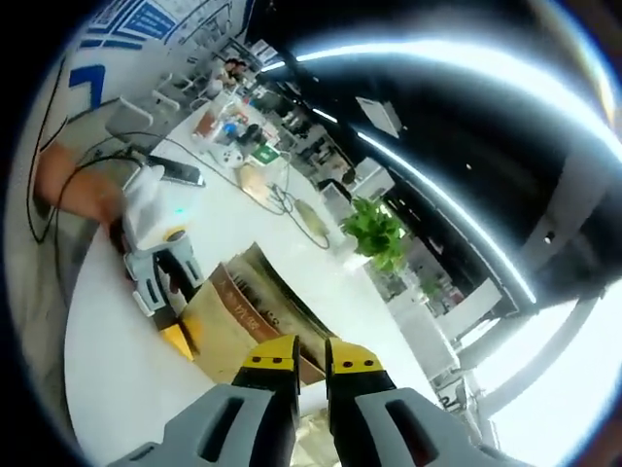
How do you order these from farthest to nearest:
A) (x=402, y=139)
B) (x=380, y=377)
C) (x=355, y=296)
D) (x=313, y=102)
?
(x=313, y=102), (x=402, y=139), (x=355, y=296), (x=380, y=377)

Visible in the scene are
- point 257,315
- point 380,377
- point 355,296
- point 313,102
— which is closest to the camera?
point 380,377

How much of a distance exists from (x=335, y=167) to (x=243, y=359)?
5.654 m

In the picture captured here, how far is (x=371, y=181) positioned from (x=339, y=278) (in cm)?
512.4

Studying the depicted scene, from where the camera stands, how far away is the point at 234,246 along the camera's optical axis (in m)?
0.408

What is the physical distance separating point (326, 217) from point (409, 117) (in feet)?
9.725

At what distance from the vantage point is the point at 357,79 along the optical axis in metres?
3.134

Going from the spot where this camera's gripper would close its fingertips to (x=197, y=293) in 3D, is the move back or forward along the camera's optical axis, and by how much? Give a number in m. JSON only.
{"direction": "forward", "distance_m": 0.029}

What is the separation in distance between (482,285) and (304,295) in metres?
5.563

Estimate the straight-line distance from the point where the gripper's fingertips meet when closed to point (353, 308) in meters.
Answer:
0.593

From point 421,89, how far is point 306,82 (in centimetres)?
384.9

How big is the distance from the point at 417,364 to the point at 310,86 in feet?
21.101

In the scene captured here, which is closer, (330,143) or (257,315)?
(257,315)

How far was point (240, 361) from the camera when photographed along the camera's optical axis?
0.158 meters

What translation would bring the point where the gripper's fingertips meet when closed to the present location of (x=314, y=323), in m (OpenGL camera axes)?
(-0.016, -0.007, -0.017)

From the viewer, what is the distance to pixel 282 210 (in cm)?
78.9

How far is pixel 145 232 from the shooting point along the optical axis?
137 millimetres

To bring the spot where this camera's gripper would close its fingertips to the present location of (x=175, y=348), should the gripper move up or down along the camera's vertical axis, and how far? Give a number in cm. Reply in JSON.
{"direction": "down", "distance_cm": 7.3}

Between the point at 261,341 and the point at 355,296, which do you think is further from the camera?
the point at 355,296

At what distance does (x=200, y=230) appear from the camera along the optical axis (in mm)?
351

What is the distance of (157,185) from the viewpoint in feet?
0.482

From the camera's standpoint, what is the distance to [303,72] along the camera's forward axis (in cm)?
432.8

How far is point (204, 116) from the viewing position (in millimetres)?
567

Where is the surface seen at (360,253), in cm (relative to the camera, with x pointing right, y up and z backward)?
(16.9, -6.1, -86.4)

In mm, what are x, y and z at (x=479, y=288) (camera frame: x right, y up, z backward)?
(4073, -1260, -4016)

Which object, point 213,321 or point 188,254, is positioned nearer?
point 213,321

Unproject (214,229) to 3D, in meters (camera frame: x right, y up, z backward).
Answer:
(-0.219, 0.021, -0.388)
